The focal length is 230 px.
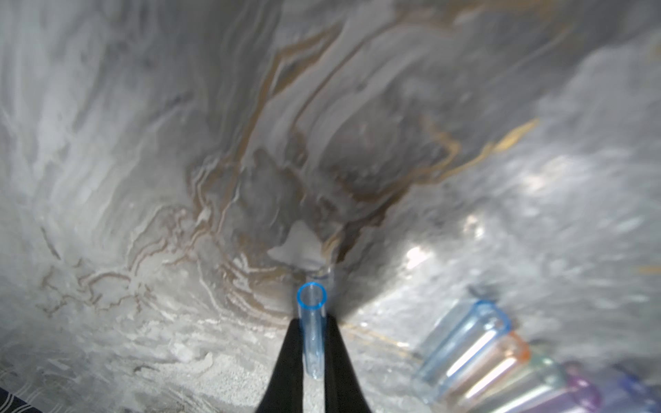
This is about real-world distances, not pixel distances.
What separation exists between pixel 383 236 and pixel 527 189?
35 millimetres

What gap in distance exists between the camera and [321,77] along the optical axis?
53mm

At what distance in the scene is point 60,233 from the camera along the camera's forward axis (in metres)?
0.112

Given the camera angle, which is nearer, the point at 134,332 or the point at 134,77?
the point at 134,77

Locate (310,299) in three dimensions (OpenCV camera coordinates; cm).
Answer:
(-0.4, 3.5, 8.8)

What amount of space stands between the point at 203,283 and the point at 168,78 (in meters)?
0.077

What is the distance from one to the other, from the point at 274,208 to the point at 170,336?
120 mm

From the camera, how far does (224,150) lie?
6.8 centimetres

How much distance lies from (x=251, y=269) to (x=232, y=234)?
0.052ft

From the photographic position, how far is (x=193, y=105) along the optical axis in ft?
0.209

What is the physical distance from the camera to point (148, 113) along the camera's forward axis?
68 mm

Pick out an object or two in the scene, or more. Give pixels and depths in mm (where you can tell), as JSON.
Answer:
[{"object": "clear blue cap", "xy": [312, 343]}, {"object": "marble table", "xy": [143, 143], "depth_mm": 74}]

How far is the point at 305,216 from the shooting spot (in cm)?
7.2

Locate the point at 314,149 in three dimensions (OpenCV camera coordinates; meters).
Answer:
(-0.001, -0.013, 0.061)

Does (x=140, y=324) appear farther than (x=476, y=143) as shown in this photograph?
Yes

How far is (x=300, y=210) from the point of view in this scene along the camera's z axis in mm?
71

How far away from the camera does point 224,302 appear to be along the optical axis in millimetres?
105
